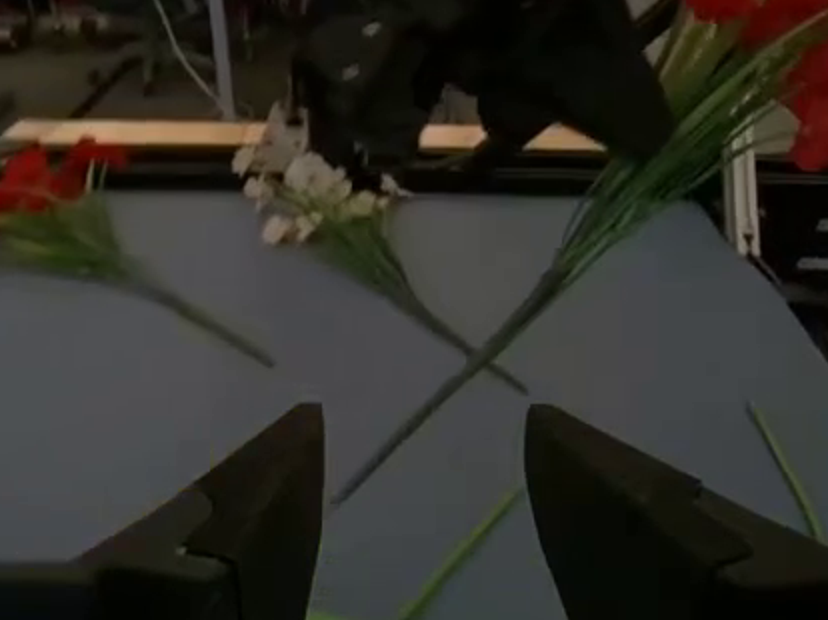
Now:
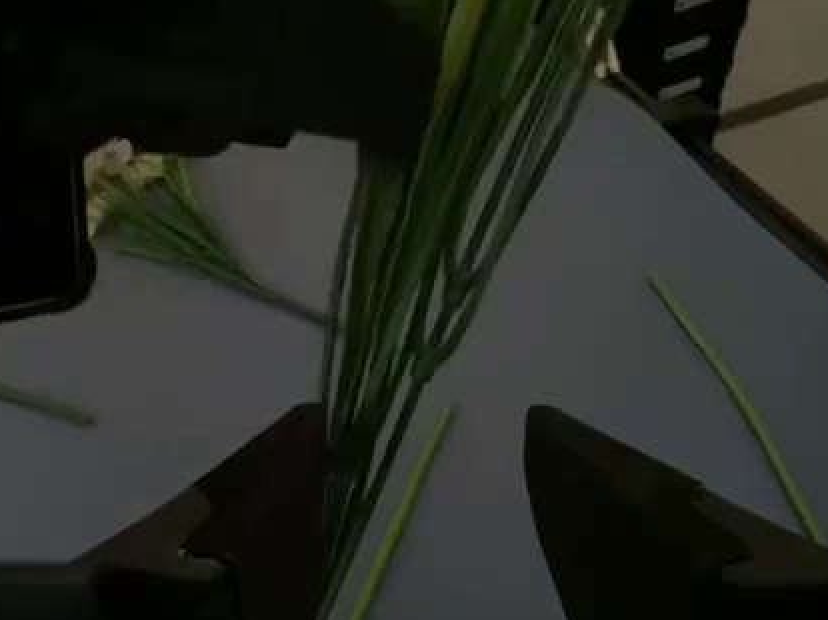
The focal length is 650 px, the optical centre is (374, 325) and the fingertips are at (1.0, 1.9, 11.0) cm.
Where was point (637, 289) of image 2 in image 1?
[736, 410]
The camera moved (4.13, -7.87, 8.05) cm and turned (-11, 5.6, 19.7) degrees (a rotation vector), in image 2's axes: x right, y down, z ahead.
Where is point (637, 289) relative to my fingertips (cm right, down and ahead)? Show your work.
Same point in image 1: (736, 410)
Lens distortion: small
With the camera's turn undone = (736, 410) rotated by (11, -5.6, -19.7) degrees = (647, 174)
Shift in y = 174 − 289 = -115 px
Pixels from centre = 174 − 325 = -151 px
Depth = (focal length × move down − pixels from centre × move ahead) ÷ shift = (650 × (-7.87) − (-151) × 8.05) ÷ (-115) = (-5115.5 − (-1215.55)) ÷ (-115) = -3899.95 ÷ (-115) = 33.9 cm
Right of the camera = (x − centre x) × depth ÷ focal length = (637 − 374) × 33.9 ÷ 650 = 13.7 cm
Down from the camera = (y − centre y) × depth ÷ focal length = (289 − 325) × 33.9 ÷ 650 = -1.9 cm
Offset = (right, down, depth) − fingertips = (13.7, -1.9, 33.9) − (1.0, 1.9, 11.0) = (12.7, -3.8, 22.9) cm
Between the fingers? no
